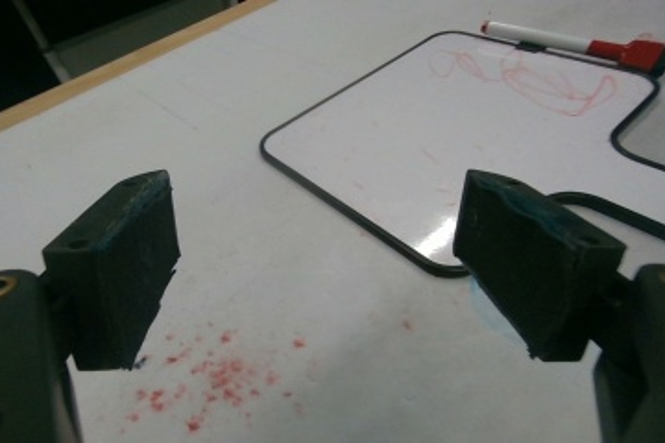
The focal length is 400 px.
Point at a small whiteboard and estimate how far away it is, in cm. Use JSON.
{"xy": [473, 104], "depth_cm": 25.8}
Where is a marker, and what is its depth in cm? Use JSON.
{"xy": [645, 56], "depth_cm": 24.6}
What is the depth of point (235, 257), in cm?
20.7
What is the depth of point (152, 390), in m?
0.165
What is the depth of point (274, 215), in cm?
22.3
